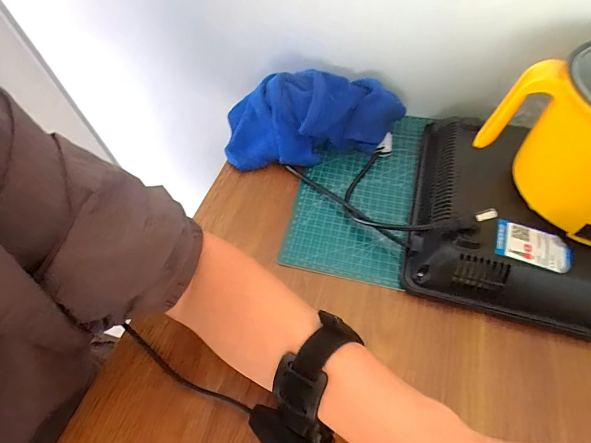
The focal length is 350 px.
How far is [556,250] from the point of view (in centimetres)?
33.8

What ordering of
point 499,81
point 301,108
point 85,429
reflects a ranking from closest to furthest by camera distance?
point 85,429 < point 301,108 < point 499,81

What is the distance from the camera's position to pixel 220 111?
0.610 m

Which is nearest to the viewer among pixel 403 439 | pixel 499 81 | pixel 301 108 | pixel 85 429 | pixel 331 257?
pixel 403 439

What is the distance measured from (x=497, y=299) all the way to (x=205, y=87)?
0.520 meters

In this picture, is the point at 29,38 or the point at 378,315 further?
the point at 29,38

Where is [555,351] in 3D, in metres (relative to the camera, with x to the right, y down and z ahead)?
(0.250, 0.125, 0.337)

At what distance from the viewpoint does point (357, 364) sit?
22.6 centimetres

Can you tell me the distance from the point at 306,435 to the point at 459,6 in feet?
1.156

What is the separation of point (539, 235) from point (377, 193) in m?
0.180

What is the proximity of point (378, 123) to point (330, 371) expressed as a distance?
1.185 feet

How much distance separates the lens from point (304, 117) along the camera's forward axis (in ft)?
1.448

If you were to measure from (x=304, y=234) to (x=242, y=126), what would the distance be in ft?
0.658

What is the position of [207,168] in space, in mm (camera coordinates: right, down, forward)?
(-179, -109, 714)

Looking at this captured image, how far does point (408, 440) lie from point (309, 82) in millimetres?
386

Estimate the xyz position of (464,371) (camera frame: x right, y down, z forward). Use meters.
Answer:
(0.164, 0.145, 0.339)

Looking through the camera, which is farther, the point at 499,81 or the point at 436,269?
the point at 499,81

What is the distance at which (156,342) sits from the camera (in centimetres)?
34.1

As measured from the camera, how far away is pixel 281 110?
455 mm

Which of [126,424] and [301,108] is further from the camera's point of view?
[301,108]

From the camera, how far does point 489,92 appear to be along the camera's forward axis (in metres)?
0.534

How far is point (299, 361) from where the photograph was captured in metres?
0.233

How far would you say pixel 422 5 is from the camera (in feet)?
0.865
